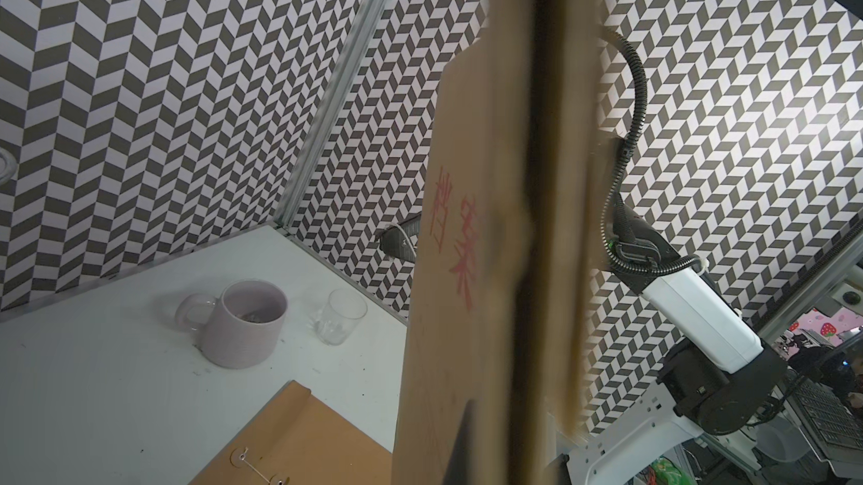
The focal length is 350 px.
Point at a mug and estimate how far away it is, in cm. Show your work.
Pixel: (239, 336)
Endpoints: (225, 289), (247, 366)
Span in the image = √((247 - 225)² + (366 - 289)²) = 80 px
Real span ≈ 11.3 cm
Distance from the camera = focal length × real span / span in the image = 350 × 11.3 / 80 = 49.4 cm
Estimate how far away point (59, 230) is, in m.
0.439
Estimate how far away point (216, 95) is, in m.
0.525
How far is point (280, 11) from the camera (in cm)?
54.0
